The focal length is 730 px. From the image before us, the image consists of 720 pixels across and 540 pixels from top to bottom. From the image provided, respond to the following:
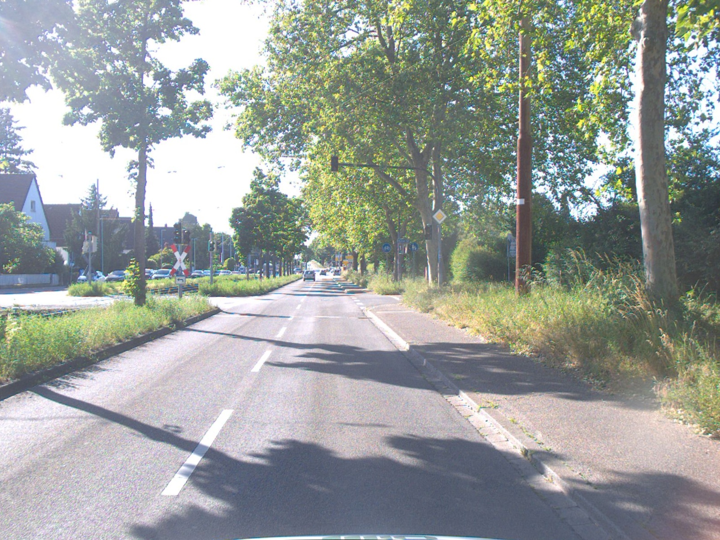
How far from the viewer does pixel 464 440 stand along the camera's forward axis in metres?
6.55

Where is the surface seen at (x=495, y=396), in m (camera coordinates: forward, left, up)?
(8.40, -1.55, -1.38)

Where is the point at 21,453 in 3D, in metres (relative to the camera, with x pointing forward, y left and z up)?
(5.94, 2.79, -1.45)

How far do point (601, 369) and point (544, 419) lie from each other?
2430 millimetres

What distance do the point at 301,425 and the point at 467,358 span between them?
206 inches

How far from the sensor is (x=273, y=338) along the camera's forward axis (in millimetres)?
16128

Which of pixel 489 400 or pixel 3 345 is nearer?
pixel 489 400

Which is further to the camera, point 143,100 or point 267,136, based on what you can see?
point 267,136

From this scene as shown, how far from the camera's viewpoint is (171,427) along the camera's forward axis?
704 centimetres

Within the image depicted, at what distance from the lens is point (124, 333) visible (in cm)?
1466

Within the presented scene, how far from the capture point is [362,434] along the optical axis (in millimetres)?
6680

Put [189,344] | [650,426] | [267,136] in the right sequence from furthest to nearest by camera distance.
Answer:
1. [267,136]
2. [189,344]
3. [650,426]

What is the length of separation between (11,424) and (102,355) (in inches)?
209

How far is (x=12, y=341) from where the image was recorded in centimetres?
976

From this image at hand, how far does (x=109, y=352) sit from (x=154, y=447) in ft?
22.7

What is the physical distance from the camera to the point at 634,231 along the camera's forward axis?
2573 cm

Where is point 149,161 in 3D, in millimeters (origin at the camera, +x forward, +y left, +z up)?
(21174, 6190, 3037)

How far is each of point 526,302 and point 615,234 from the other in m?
13.0

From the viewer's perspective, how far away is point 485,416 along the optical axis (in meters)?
7.68

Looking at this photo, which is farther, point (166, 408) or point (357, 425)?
point (166, 408)

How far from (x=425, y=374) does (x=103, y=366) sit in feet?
16.4

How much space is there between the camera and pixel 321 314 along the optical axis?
24.5 metres

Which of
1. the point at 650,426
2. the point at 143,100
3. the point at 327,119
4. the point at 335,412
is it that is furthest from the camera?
the point at 327,119
